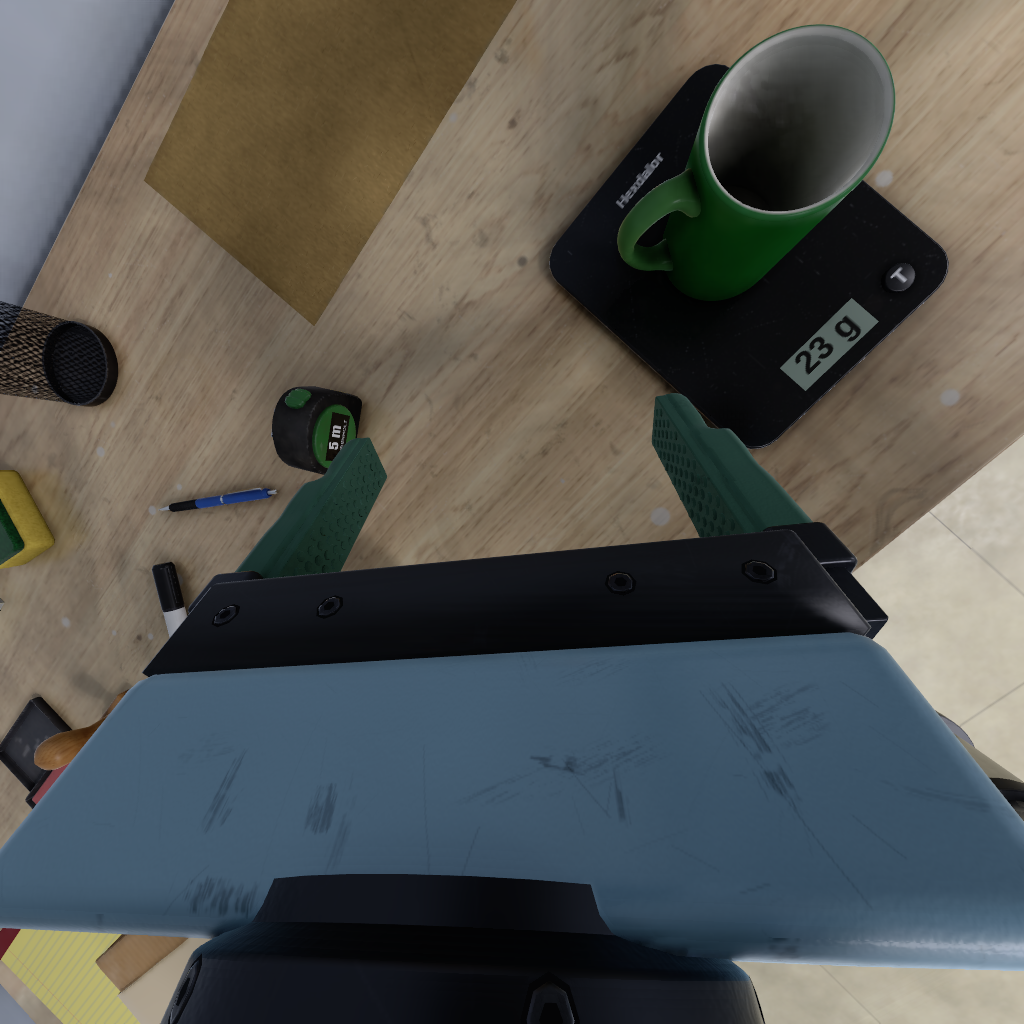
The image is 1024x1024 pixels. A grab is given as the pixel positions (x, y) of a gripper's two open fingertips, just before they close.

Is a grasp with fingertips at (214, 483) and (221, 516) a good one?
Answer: Yes

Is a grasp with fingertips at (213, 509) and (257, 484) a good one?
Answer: No

